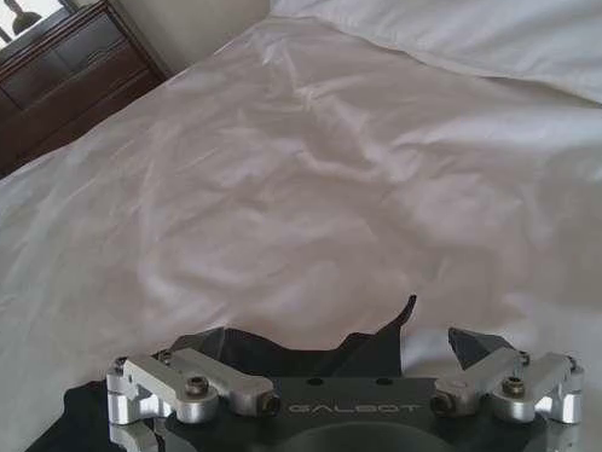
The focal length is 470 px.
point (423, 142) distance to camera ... 46.0 centimetres.
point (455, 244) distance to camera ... 35.8 centimetres.
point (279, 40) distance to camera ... 100.8 centimetres.
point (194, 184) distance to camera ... 67.3 centimetres.
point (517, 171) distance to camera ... 37.3 centimetres.
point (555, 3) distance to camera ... 39.9 centimetres.
